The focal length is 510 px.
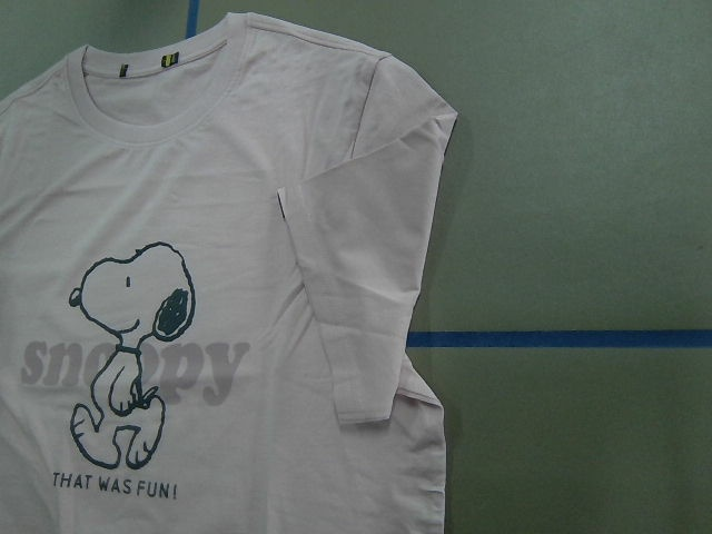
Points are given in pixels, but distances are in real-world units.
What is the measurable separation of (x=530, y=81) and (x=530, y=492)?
0.262 m

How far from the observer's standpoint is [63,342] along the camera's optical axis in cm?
42.1

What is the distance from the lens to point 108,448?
0.388 metres

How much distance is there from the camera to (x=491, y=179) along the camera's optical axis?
1.125 feet

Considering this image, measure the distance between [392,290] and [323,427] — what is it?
0.333 feet

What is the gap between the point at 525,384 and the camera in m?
0.310

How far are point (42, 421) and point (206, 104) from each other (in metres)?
0.289

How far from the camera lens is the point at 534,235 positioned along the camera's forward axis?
0.327 meters

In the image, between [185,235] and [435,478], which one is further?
[185,235]

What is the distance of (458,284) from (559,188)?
88 mm

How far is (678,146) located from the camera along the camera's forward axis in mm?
312

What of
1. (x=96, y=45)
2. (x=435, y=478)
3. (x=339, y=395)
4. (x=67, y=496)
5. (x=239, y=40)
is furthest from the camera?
(x=96, y=45)

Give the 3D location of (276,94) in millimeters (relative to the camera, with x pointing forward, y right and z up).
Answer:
(409, -64, 136)

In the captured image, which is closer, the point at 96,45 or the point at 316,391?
the point at 316,391

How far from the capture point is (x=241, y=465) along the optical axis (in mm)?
352

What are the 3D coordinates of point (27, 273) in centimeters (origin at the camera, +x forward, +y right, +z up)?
(44.8, -28.8, -0.7)

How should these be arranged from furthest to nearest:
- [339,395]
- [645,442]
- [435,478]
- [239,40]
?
1. [239,40]
2. [339,395]
3. [435,478]
4. [645,442]

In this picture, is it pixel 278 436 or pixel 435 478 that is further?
pixel 278 436

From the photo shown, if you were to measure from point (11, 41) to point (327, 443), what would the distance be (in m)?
0.512

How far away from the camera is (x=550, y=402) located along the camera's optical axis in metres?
0.304

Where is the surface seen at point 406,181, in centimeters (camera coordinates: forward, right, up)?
(35.9, 3.4, 5.8)

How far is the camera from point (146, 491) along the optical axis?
371mm

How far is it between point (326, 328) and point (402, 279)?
0.061m
